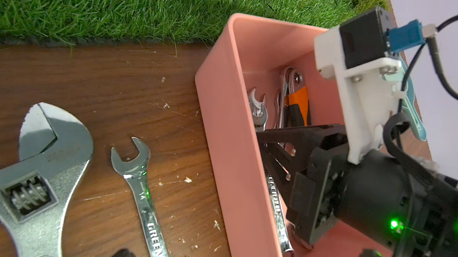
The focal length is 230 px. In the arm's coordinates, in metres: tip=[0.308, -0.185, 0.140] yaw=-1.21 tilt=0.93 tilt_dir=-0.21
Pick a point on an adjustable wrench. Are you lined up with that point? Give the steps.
Adjustable wrench: pixel (24, 193)
Going straight down, the gripper lands at: (158, 218)
Error right in the picture ≈ -0.086 m
Error up in the picture ≈ 0.021 m
Picture right, in the arm's axes = (cos(yaw), sin(yaw)) = (cos(-1.21), sin(-1.21)) = (0.353, -0.936)
Picture up, in the arm's axes = (-sin(yaw), cos(yaw)) = (0.936, 0.353)
Move = error right × picture right + error up × picture up = -0.086 × (0.353, -0.936) + 0.021 × (0.936, 0.353) = (-0.011, 0.088) m
Goal = tip + move = (0.308, -0.185) + (-0.011, 0.088) = (0.297, -0.097) m
Distance to move = √((-0.011)² + 0.088²) = 0.089 m
Lined up (within 0.02 m)? 0.089 ≥ 0.02, so no
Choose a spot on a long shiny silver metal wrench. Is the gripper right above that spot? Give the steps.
Long shiny silver metal wrench: pixel (131, 169)
Going straight down, the gripper lands at: (158, 218)
Error right in the picture ≈ -0.025 m
Error up in the picture ≈ 0.037 m
Picture right, in the arm's axes = (cos(yaw), sin(yaw)) = (cos(-1.21), sin(-1.21)) = (0.353, -0.936)
Picture up, in the arm's axes = (-sin(yaw), cos(yaw)) = (0.936, 0.353)
Move = error right × picture right + error up × picture up = -0.025 × (0.353, -0.936) + 0.037 × (0.936, 0.353) = (0.026, 0.036) m
Goal = tip + move = (0.308, -0.185) + (0.026, 0.036) = (0.334, -0.149) m
Distance to move = √(0.026² + 0.036²) = 0.044 m
Lined up (within 0.02 m)? 0.044 ≥ 0.02, so no
